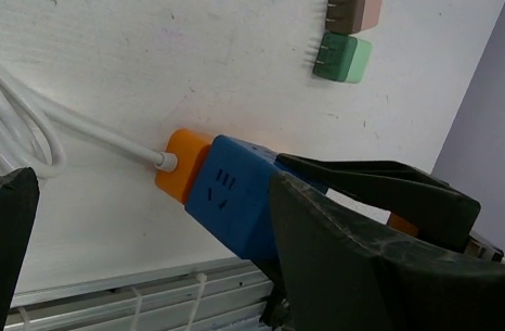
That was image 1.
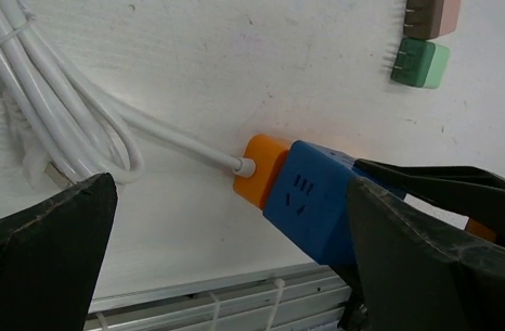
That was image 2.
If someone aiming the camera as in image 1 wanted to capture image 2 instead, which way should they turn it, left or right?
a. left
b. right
a. left
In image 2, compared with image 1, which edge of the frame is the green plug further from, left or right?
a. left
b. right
a. left
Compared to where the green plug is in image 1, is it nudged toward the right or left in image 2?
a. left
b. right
b. right
